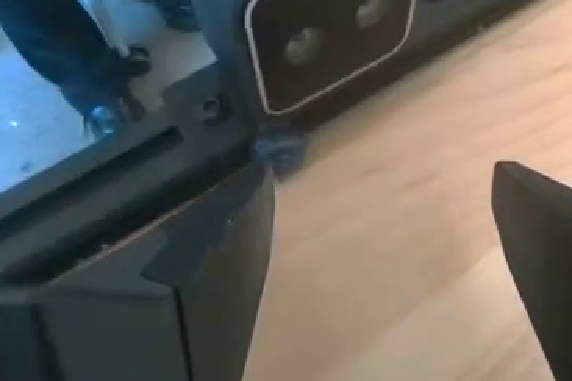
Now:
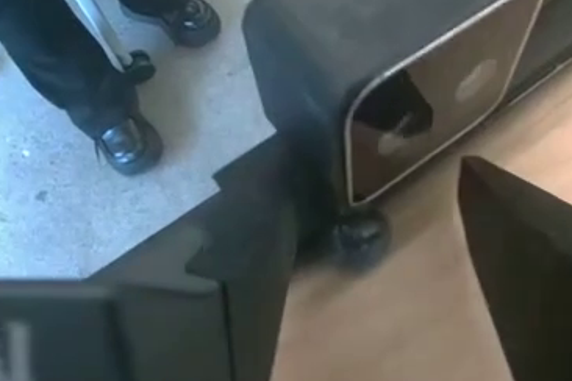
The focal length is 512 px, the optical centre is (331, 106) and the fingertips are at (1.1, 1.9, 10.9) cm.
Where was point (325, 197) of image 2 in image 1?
[249, 104]
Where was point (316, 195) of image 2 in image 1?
[244, 110]
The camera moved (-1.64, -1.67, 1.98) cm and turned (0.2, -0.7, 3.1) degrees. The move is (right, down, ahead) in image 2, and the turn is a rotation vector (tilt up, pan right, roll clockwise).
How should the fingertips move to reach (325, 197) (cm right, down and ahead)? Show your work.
Match in image 1: (249, 104)
Lens distortion: small
Without the rotation = (249, 104) rotated by (-0.2, 0.7, -3.1) degrees = (255, 110)
Disparity in y = 110 - 197 = -87 px
Pixels from centre = 110 - 106 = 4 px
Depth = (focal length × move down - pixels from centre × move ahead) / disparity = (512 × (-1.67) - 4 × 1.98) / (-87) = (-855.04 - 7.92) / (-87) = -862.96 / (-87) = 9.9 cm
Right of the camera = (x - centre x) × depth / focal length = (325 - 331) × 9.9 / 512 = -0.1 cm
Down from the camera = (y - centre y) × depth / focal length = (197 - 106) × 9.9 / 512 = 1.8 cm
From the fingertips = (right, down, depth) - fingertips = (-0.1, 1.8, 9.9) - (1.1, 1.9, 10.9) = (-1.2, -0.1, -1.0) cm
Would closing now pinch that exact spot? yes
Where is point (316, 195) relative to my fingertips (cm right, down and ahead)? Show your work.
Match in image 1: (244, 110)
Lens distortion: small
Without the rotation = (244, 110) rotated by (-0.2, 0.7, -3.1) degrees = (251, 116)
Disparity in y = 116 - 195 = -79 px
Pixels from centre = 116 - 106 = 10 px
Depth = (focal length × move down - pixels from centre × move ahead) / disparity = (512 × (-1.67) - 10 × 1.98) / (-79) = (-855.04 - 19.8) / (-79) = -874.84 / (-79) = 11.1 cm
Right of the camera = (x - centre x) × depth / focal length = (316 - 331) × 11.1 / 512 = -0.3 cm
Down from the camera = (y - centre y) × depth / focal length = (195 - 106) × 11.1 / 512 = 1.9 cm
From the fingertips = (right, down, depth) - fingertips = (-0.3, 1.9, 11.1) - (1.1, 1.9, 10.9) = (-1.4, 0.0, 0.2) cm
Would closing now pinch that exact spot? yes
